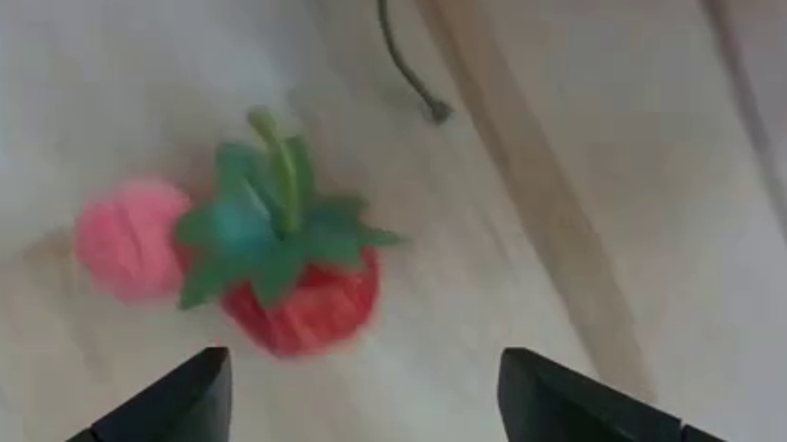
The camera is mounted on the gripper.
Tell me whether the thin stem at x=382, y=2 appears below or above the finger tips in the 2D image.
above
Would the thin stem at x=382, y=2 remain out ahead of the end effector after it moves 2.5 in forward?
no
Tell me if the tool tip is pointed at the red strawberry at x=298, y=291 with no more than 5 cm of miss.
yes
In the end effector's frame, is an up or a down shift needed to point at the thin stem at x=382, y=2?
up
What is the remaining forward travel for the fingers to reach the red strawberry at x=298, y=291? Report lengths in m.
0.006 m
